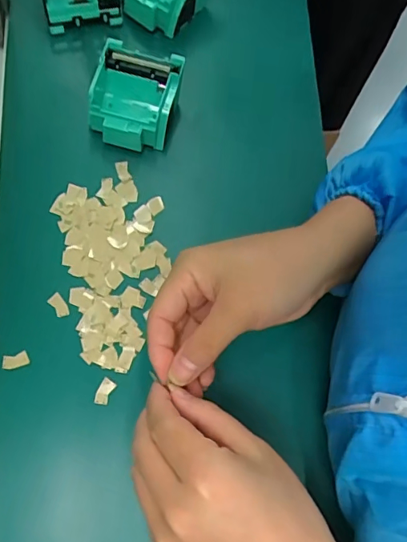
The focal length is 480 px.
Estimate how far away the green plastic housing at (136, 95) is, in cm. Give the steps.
Opposite edges: (143, 54), (119, 148)
True span ≈ 8.6 cm
Span in pixels = √((143 − 119)² + (148 − 54)²) = 97 px
Distance from the camera = focal length × true span / span in pixels = 480 × 8.6 / 97 = 42.6 cm
